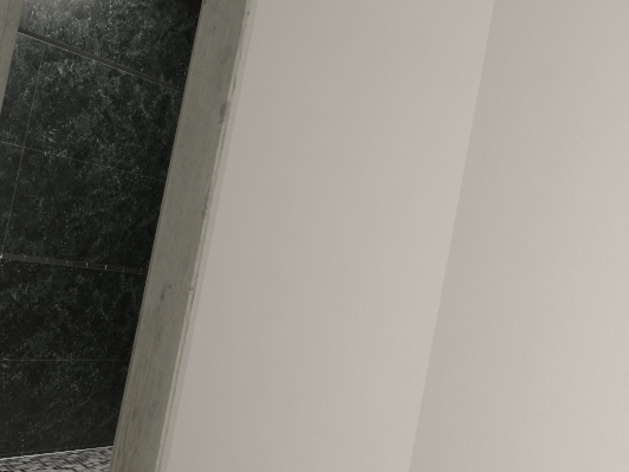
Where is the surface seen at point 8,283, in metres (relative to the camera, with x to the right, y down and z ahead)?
(-1.54, 0.24, 5.68)

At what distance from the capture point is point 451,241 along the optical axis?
2.67 m

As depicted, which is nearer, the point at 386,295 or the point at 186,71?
the point at 386,295

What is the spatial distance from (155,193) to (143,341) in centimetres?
341

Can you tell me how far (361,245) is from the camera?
2808 millimetres

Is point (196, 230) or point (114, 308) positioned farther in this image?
point (114, 308)

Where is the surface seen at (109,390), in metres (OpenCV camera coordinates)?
(-1.19, 0.91, 6.43)

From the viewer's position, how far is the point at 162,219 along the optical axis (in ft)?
10.4

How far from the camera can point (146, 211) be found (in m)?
6.45

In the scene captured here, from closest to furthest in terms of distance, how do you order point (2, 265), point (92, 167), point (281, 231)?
point (281, 231) < point (2, 265) < point (92, 167)

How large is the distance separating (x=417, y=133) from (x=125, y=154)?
3734 mm

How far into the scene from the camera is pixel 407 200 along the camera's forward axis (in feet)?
9.02

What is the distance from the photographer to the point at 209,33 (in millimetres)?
3162

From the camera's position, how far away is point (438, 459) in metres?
2.61

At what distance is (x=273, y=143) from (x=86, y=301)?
3.43m

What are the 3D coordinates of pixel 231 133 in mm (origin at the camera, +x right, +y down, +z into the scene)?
(-233, -297, 3069)

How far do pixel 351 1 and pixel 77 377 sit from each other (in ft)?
12.7

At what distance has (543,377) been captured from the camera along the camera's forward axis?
244 centimetres

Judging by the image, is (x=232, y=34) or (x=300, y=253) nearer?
(x=300, y=253)

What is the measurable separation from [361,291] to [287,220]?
12.2 inches

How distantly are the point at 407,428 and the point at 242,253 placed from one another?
703 mm

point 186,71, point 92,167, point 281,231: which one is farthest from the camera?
point 186,71

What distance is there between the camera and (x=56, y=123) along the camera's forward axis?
577cm
